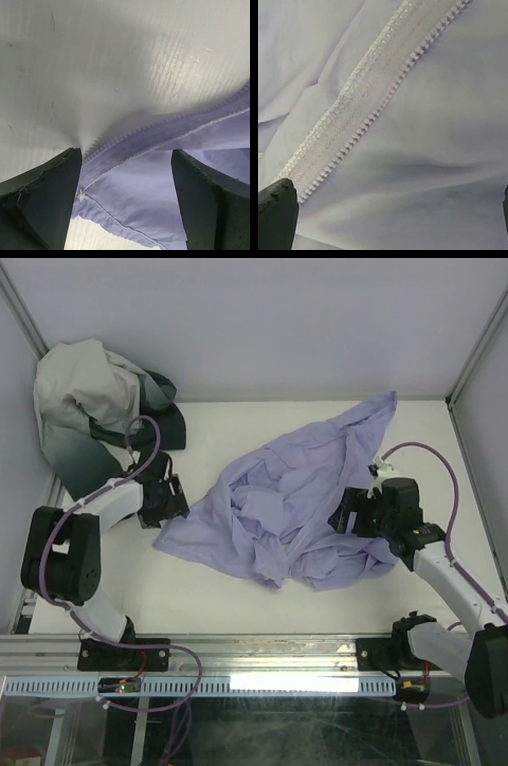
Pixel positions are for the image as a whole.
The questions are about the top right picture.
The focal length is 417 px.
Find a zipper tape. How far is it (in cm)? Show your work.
Location: (414, 18)
Edges: (394, 16), (430, 43)
Span in the image = √((430 − 394)² + (43 − 16)²) = 45 px
Actual span ≈ 2.1 cm
Distance = focal length × actual span ÷ span in the image = 417 × 2.1 ÷ 45 = 19.5 cm
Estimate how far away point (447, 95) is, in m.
0.196
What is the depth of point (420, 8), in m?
0.190
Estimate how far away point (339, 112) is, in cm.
21.2
